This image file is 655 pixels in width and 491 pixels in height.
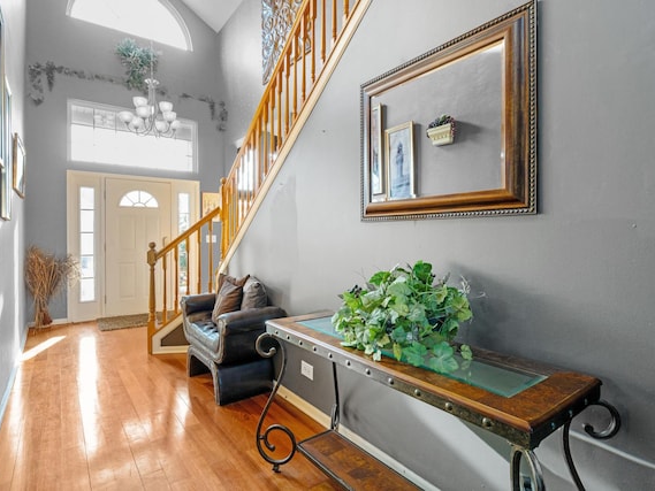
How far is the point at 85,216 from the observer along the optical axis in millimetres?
5305

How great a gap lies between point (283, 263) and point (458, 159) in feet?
5.26

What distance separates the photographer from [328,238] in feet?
7.98

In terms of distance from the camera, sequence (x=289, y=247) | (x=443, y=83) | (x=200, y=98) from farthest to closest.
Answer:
(x=200, y=98) → (x=289, y=247) → (x=443, y=83)

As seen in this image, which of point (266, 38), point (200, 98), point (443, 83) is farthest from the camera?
point (200, 98)

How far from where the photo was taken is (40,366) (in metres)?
3.43

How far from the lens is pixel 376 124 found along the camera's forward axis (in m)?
2.04

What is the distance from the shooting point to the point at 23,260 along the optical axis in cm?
451

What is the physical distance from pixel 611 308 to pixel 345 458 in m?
1.39

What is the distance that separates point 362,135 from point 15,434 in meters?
2.74

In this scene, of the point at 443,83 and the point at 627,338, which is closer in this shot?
the point at 627,338

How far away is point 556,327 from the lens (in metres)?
1.35

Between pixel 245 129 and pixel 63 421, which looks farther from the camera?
pixel 245 129

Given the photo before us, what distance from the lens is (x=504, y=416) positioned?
980mm

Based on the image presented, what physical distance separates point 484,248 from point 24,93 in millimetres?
5770

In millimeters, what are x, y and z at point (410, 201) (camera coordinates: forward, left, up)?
(1843, -396, 211)

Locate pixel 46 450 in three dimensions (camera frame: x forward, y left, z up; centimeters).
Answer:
(209, 159, -116)

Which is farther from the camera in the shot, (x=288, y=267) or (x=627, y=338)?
(x=288, y=267)

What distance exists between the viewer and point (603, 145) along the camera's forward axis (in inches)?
48.4

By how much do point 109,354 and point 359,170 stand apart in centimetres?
328

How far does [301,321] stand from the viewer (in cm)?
201

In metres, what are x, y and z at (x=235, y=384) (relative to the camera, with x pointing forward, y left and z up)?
(2.74, 0.67, -1.01)

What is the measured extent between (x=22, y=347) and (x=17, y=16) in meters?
3.38
